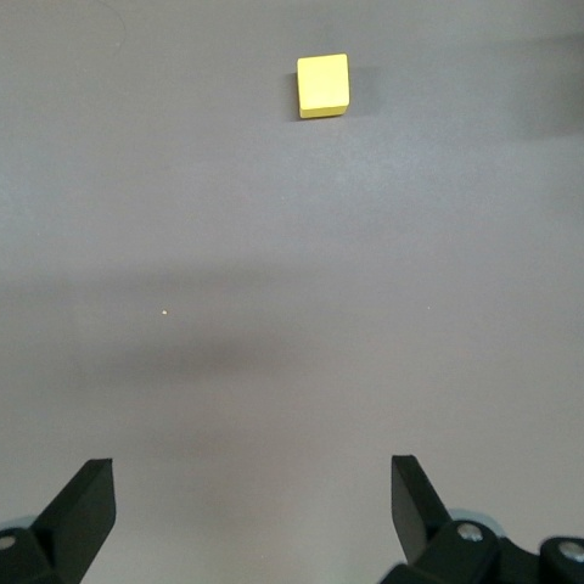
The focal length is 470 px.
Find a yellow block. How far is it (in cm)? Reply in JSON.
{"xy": [323, 76], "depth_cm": 46.5}
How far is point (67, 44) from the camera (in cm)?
50.9
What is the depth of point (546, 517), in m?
0.594
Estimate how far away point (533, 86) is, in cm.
50.1
